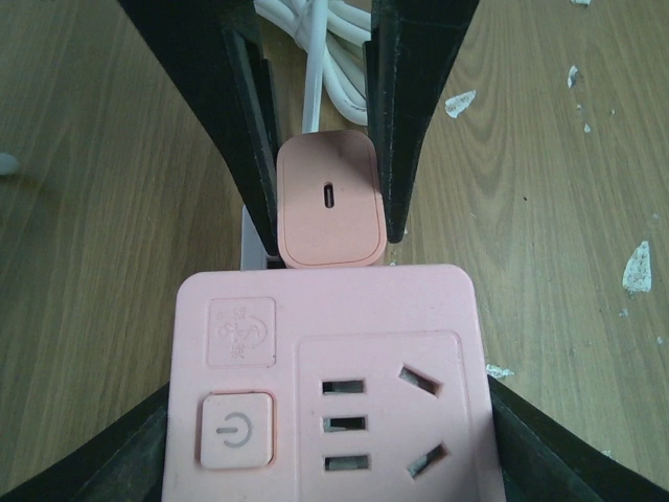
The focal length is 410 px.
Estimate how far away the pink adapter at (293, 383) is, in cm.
7.5
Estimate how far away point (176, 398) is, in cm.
7.3
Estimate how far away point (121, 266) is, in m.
0.174
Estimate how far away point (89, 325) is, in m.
0.165
